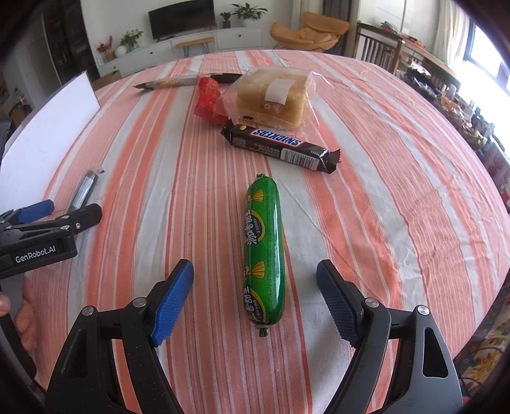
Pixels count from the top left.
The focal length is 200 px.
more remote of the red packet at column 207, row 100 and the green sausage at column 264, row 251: the red packet
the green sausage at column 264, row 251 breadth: 0.023 m
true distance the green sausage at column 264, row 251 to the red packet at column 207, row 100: 0.176 m
